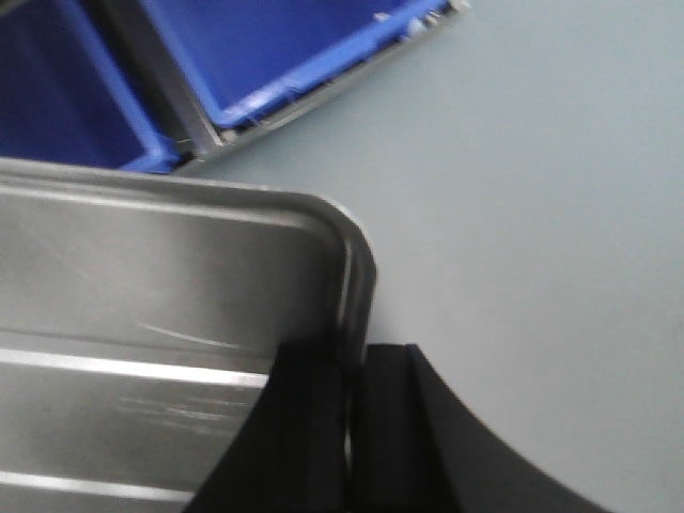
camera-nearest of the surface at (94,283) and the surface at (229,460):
surface at (229,460)
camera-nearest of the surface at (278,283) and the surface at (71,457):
surface at (278,283)
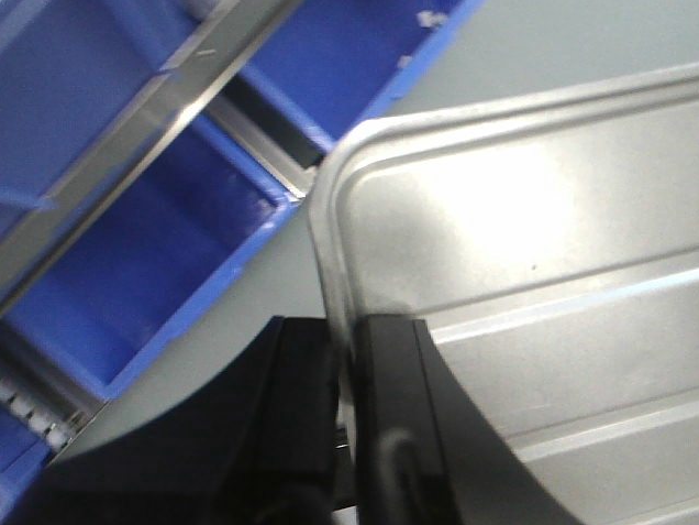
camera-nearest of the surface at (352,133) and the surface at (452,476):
surface at (452,476)
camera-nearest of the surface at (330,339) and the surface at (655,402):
surface at (330,339)
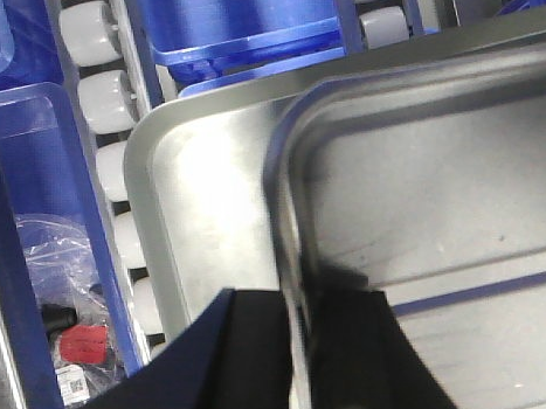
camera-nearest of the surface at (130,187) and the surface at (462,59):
surface at (462,59)
